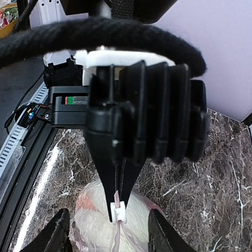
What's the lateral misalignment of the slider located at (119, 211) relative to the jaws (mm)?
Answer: Right 7 millimeters
